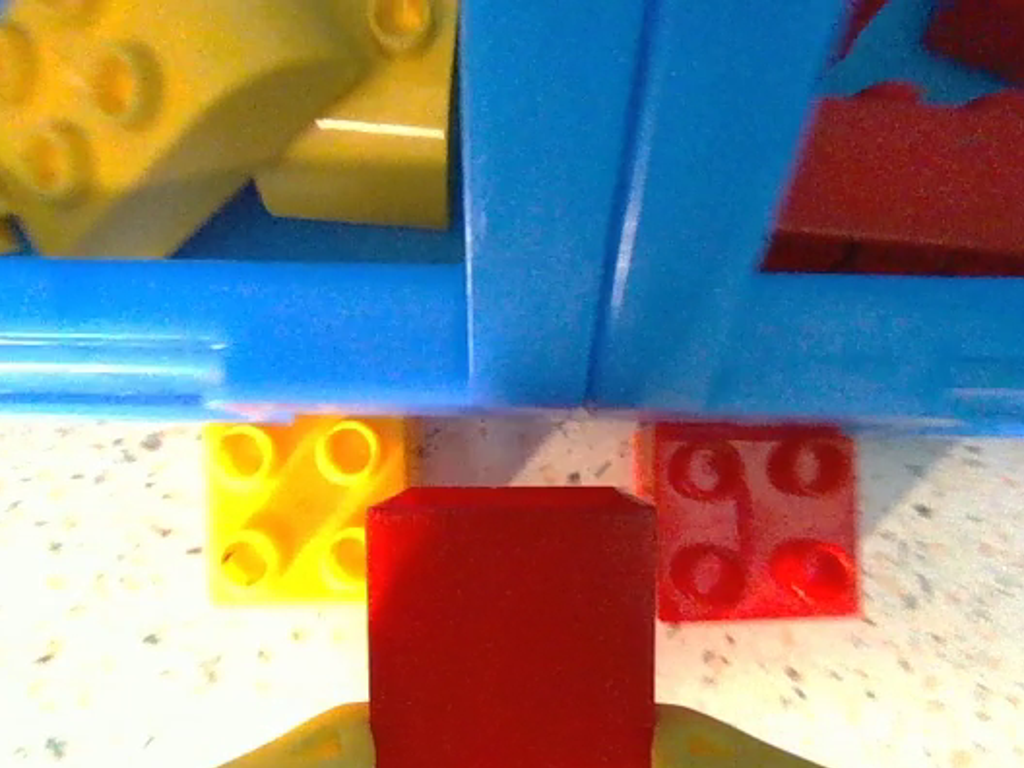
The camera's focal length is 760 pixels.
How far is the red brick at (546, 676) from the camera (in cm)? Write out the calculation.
Physical size ~ 3.3 cm
Edges: (369, 676), (654, 676)
Apparent size = 654 - 369 = 285 px
Distance = focal length * physical size / apparent size = 760 * 3.3 / 285 = 8.8 cm
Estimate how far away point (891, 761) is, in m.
0.14
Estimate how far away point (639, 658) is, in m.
0.09
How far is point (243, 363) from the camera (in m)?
0.08
